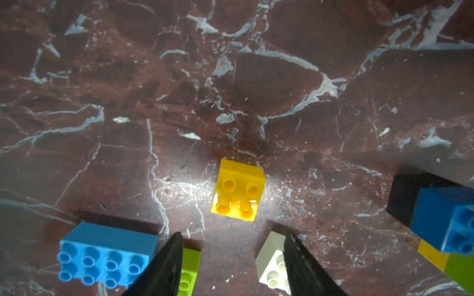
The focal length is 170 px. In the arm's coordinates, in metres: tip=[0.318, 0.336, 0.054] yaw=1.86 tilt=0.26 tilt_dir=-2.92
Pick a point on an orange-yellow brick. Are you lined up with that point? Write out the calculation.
Orange-yellow brick: at (241, 179)
Going straight down, the gripper lands at: (233, 217)
Error right in the image ≈ 0.005 m
Error up in the image ≈ 0.026 m
Image right, in the arm's axes = (cos(yaw), sin(yaw)) = (cos(1.86), sin(1.86)) = (-0.285, 0.958)
Image up, in the arm's axes = (-sin(yaw), cos(yaw)) = (-0.958, -0.285)
Move = error right × image right + error up × image up = 0.005 × (-0.285, 0.958) + 0.026 × (-0.958, -0.285) = (-0.026, -0.003) m
Target = tip + move = (0.318, 0.336) + (-0.026, -0.003) = (0.292, 0.333) m
Distance to move = √((-0.026)² + (-0.003)²) = 0.026 m
Lined up (within 0.02 m)? 0.026 ≥ 0.02, so no
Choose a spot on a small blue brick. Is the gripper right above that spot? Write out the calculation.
Small blue brick: at (107, 255)
Going straight down, the gripper lands at: (233, 217)
Error right in the image ≈ -0.093 m
Error up in the image ≈ -0.031 m
Image right, in the arm's axes = (cos(yaw), sin(yaw)) = (cos(1.86), sin(1.86)) = (-0.285, 0.958)
Image up, in the arm's axes = (-sin(yaw), cos(yaw)) = (-0.958, -0.285)
Move = error right × image right + error up × image up = -0.093 × (-0.285, 0.958) + (-0.031) × (-0.958, -0.285) = (0.056, -0.080) m
Target = tip + move = (0.318, 0.336) + (0.056, -0.080) = (0.374, 0.256) m
Distance to move = √(0.056² + (-0.080)²) = 0.098 m
Lined up (within 0.02 m)? 0.098 ≥ 0.02, so no
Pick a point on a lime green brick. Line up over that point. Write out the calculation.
Lime green brick: at (191, 256)
Going straight down, the gripper lands at: (233, 217)
Error right in the image ≈ -0.036 m
Error up in the image ≈ -0.046 m
Image right, in the arm's axes = (cos(yaw), sin(yaw)) = (cos(1.86), sin(1.86)) = (-0.285, 0.958)
Image up, in the arm's axes = (-sin(yaw), cos(yaw)) = (-0.958, -0.285)
Move = error right × image right + error up × image up = -0.036 × (-0.285, 0.958) + (-0.046) × (-0.958, -0.285) = (0.054, -0.021) m
Target = tip + move = (0.318, 0.336) + (0.054, -0.021) = (0.372, 0.315) m
Distance to move = √(0.054² + (-0.021)²) = 0.058 m
Lined up to begin with (within 0.02 m)? 0.058 ≥ 0.02, so no
